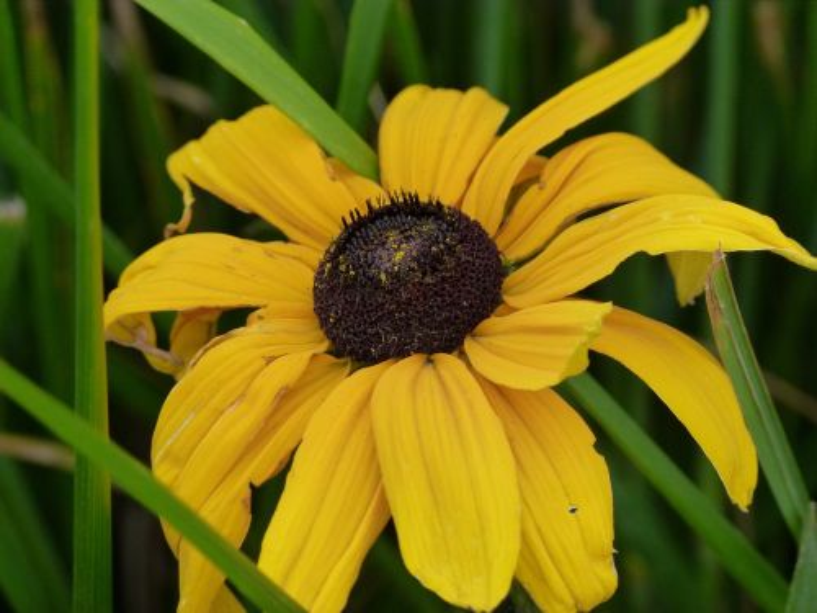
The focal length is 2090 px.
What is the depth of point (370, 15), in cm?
22.0
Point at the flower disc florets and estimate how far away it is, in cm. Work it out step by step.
Position in the image: (406, 280)
Opposite edges: (316, 313), (495, 247)
Apparent size = √((495 − 316)² + (313 − 247)²) = 191 px
Physical size ≈ 1.8 cm
Depth = focal length × physical size ÷ apparent size = 2090 × 1.8 ÷ 191 = 19.7 cm
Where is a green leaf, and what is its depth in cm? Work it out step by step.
Position in the image: (755, 398)
Opposite edges: (713, 263), (798, 535)
Apparent size = √((798 − 713)² + (535 − 263)²) = 285 px
Physical size ≈ 2.5 cm
Depth = focal length × physical size ÷ apparent size = 2090 × 2.5 ÷ 285 = 18.3 cm
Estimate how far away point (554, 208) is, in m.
0.204
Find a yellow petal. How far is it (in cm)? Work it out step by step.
Position in the image: (574, 115)
Opposite edges: (463, 203), (705, 10)
Apparent size = √((705 − 463)² + (203 − 10)²) = 310 px
Physical size ≈ 3.1 cm
Depth = focal length × physical size ÷ apparent size = 2090 × 3.1 ÷ 310 = 20.9 cm
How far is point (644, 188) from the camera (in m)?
0.201
